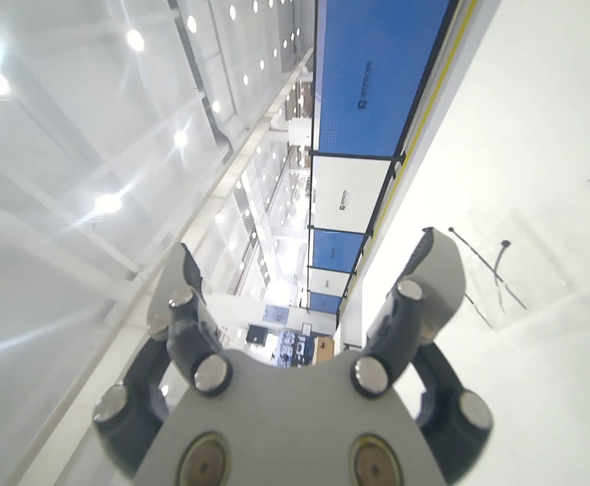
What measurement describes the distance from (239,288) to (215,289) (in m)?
0.794

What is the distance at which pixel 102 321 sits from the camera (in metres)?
2.927

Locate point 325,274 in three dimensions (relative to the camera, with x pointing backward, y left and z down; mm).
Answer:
(-4476, -570, 929)

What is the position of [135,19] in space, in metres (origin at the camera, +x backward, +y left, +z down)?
(-2.216, 1.787, -2.300)

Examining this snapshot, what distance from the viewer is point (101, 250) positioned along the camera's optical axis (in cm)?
265.0

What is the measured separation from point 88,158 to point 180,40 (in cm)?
197.6

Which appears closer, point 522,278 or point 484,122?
point 522,278

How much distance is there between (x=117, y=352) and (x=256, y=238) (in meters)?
3.460

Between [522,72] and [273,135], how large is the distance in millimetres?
5278

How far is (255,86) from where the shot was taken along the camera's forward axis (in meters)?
4.330

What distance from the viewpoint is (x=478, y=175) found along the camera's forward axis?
0.964ft

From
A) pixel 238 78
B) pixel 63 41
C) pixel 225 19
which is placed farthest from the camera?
pixel 238 78

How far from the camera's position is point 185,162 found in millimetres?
3394

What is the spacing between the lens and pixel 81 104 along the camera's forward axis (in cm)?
203.0

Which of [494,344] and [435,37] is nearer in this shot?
[494,344]

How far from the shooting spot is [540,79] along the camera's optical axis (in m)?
0.215

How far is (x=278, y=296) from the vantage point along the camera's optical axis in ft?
18.820

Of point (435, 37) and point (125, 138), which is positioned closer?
point (435, 37)

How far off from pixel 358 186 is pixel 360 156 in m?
0.435

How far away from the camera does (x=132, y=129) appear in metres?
2.519

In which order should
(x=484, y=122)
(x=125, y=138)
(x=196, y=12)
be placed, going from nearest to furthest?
1. (x=484, y=122)
2. (x=125, y=138)
3. (x=196, y=12)

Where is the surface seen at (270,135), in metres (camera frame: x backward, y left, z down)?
(-4.969, 0.661, -2.290)

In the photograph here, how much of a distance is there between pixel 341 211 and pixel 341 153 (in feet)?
3.167
